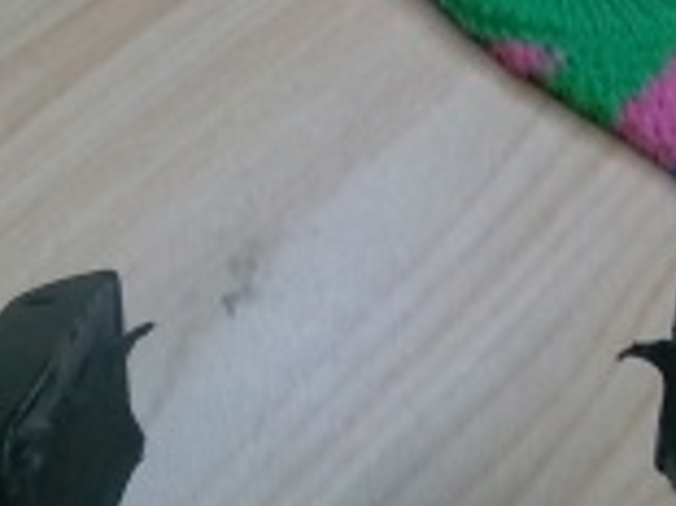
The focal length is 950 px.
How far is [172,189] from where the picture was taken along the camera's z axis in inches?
6.68

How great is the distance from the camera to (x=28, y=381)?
81 millimetres

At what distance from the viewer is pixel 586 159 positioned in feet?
0.563

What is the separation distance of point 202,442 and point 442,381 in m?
0.039

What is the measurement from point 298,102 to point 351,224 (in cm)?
2.9

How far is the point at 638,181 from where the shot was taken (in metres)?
0.169

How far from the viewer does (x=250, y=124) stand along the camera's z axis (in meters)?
0.177

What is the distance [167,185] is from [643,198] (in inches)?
3.29

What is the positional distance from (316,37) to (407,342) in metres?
0.067

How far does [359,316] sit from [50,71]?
7.9 centimetres

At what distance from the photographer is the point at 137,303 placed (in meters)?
0.158

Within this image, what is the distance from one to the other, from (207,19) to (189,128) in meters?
0.027

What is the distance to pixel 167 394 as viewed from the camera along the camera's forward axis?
14.9cm

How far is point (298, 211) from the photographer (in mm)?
167

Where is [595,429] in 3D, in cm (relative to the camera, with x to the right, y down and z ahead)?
(4.0, 2.8, 14.5)

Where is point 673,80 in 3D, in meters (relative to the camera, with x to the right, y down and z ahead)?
(0.061, -0.031, 0.176)

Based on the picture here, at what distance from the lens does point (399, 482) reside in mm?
141

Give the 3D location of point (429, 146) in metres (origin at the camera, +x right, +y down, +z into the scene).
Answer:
(0.016, -0.019, 0.174)
